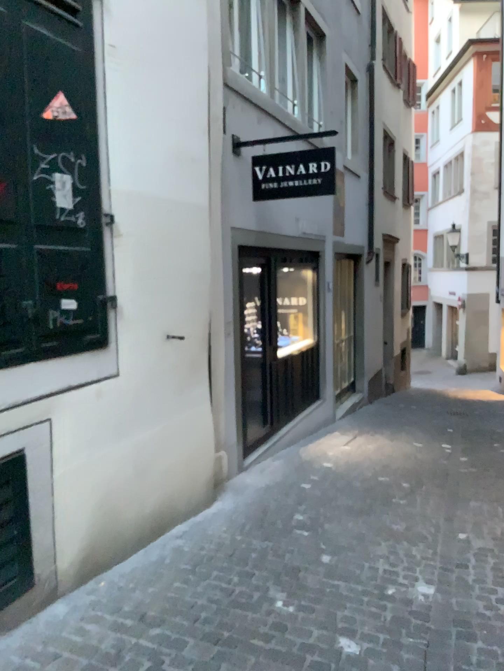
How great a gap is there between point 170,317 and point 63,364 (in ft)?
3.23

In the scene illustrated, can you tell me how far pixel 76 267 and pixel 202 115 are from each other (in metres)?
1.67

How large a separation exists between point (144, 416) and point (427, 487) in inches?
110

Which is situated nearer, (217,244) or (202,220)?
(202,220)

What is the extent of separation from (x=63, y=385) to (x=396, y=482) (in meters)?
3.33

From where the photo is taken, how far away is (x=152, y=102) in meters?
3.23

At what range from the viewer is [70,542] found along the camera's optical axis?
2.73 meters

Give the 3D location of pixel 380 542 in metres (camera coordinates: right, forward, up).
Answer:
(0.83, 3.62, -1.37)

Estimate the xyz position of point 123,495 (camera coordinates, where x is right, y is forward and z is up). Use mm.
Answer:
(-704, 3127, -925)

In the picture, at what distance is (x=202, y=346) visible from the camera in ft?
13.4

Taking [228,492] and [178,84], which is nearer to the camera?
[178,84]

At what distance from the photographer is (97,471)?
2906 mm

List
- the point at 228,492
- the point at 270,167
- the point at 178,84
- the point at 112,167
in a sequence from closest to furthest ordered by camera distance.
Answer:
the point at 112,167
the point at 178,84
the point at 228,492
the point at 270,167

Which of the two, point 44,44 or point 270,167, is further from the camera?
point 270,167

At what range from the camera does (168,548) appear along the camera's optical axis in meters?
3.35

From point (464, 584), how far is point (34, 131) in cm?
314

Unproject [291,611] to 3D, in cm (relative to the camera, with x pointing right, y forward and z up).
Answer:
(19, 269, -135)

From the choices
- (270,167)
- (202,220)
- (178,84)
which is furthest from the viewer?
(270,167)

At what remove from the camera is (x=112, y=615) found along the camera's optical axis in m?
2.55

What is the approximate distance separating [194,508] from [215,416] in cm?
90

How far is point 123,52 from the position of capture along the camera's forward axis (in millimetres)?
2982

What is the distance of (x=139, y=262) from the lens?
318 cm

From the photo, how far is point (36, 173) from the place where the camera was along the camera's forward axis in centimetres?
244
